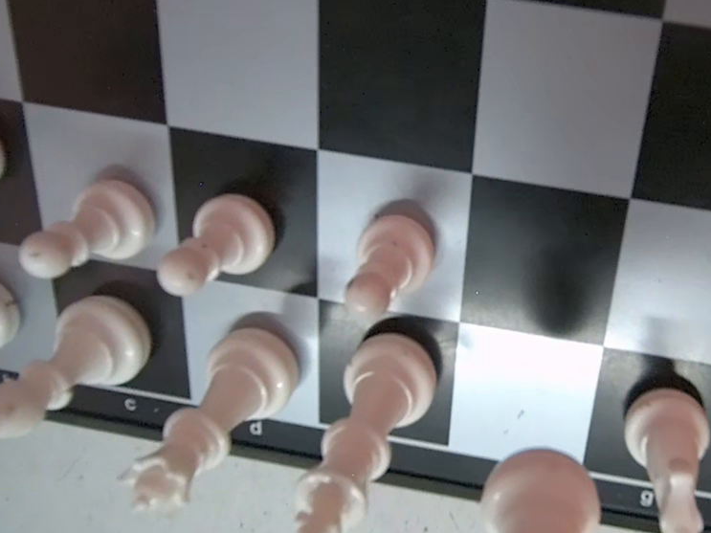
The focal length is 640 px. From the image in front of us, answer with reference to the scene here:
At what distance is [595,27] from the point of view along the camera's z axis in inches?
4.22

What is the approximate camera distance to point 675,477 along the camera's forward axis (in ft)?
0.350

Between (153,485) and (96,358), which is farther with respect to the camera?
(96,358)

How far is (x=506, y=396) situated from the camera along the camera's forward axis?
142 millimetres

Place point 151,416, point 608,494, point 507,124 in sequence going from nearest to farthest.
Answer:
point 507,124 → point 608,494 → point 151,416

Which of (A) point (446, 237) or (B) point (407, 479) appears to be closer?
(A) point (446, 237)

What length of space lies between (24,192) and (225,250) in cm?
5.3

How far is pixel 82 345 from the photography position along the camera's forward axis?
161mm

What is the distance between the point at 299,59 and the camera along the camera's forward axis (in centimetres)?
13.0

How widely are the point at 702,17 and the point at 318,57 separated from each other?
0.072 meters

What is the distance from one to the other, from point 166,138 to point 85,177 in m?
0.022

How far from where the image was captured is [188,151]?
0.480 feet

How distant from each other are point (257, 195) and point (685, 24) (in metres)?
0.091

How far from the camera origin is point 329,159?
0.135 m

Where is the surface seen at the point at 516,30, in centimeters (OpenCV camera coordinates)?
(2.9, -4.1, 11.3)

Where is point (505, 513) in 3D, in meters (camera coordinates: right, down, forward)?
(0.024, 0.037, 0.101)

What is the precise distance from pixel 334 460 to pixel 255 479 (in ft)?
0.289

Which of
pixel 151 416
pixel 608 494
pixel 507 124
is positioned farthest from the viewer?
pixel 151 416

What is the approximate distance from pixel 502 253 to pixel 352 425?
0.139 feet

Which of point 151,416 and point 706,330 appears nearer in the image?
point 706,330

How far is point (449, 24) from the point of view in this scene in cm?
11.7

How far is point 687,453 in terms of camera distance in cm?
11.5

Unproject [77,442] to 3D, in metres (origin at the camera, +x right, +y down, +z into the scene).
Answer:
(-0.075, 0.047, 0.218)
